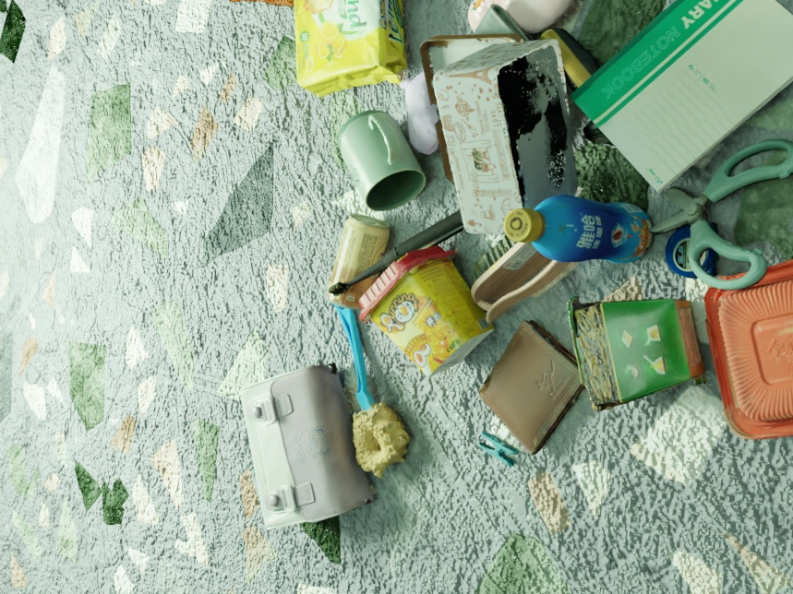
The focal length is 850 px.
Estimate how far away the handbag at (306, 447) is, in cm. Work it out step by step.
Opposite edges: (280, 375), (323, 520)
True size ≈ 20.3 cm
Size in pixels = √((323 − 280)² + (520 − 375)²) = 151 px
Distance from the camera = focal length × true size ÷ size in pixels = 850 × 20.3 ÷ 151 = 114.3 cm
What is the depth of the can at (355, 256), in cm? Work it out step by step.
Opposite edges: (371, 217), (347, 307)
True size ≈ 12.2 cm
Size in pixels = √((371 − 347)² + (307 − 217)²) = 93 px
Distance from the camera = focal length × true size ÷ size in pixels = 850 × 12.2 ÷ 93 = 111.5 cm
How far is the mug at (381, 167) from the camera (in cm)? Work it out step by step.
Opposite edges: (356, 114), (402, 205)
True size ≈ 12.6 cm
Size in pixels = √((402 − 356)² + (205 − 114)²) = 102 px
Distance from the camera = focal length × true size ÷ size in pixels = 850 × 12.6 ÷ 102 = 105.0 cm
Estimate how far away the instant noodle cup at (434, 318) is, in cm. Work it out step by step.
Opposite edges: (388, 267), (470, 352)
True size ≈ 14.0 cm
Size in pixels = √((470 − 388)² + (352 − 267)²) = 118 px
Distance from the camera = focal length × true size ÷ size in pixels = 850 × 14.0 ÷ 118 = 100.8 cm
